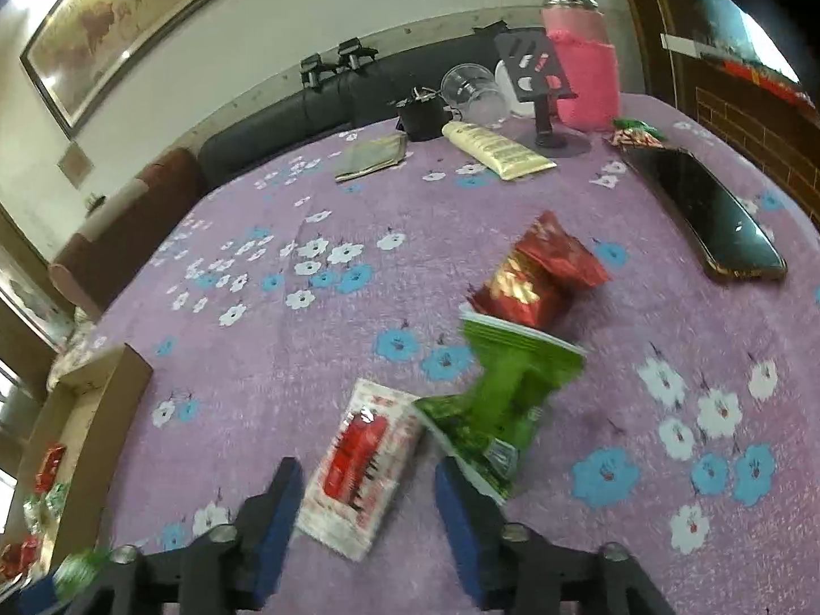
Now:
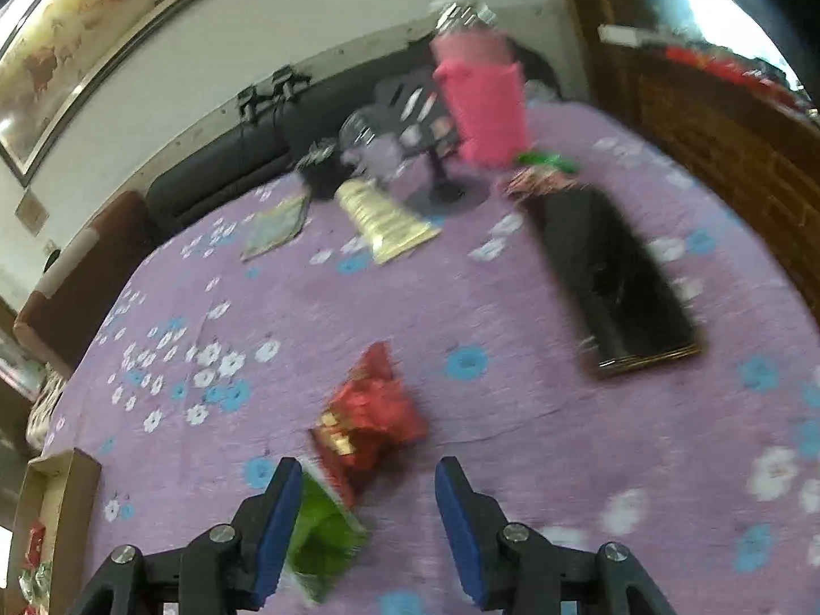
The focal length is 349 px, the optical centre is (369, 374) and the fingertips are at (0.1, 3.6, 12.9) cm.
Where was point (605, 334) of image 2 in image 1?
[717, 251]
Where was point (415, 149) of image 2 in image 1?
[531, 95]
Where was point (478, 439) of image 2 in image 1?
[638, 306]
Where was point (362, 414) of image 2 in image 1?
[552, 261]
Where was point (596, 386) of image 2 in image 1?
[717, 286]
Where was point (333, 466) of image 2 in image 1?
[514, 315]
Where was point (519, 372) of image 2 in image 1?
[656, 266]
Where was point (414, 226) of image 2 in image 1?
[532, 157]
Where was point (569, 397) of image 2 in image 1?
[700, 290]
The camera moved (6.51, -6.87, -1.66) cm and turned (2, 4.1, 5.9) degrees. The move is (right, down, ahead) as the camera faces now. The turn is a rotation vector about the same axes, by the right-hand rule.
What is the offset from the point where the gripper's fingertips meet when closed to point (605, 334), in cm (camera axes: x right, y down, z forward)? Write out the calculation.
Match in image 1: (717, 251)
Lens distortion: too large to triangulate
Depth ≈ 14.5 cm
Right of the camera ≈ 11.8 cm
Down from the camera ≈ -2.0 cm
Offset = (right, down, depth) - fingertips = (11.8, -2.0, 14.5) - (0.1, 3.6, 12.9) = (11.7, -5.6, 1.6) cm
Is that point where the fingertips would close? no
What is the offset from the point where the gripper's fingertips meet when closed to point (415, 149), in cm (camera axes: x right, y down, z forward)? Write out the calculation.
Match in image 1: (531, 95)
Lens distortion: too large to triangulate
Depth ≈ 24.9 cm
Right of the camera ≈ 3.9 cm
Down from the camera ≈ -19.1 cm
Offset = (right, down, depth) - fingertips = (3.9, -19.1, 24.9) - (0.1, 3.6, 12.9) = (3.8, -22.7, 12.0) cm
Is that point where the fingertips would close? no
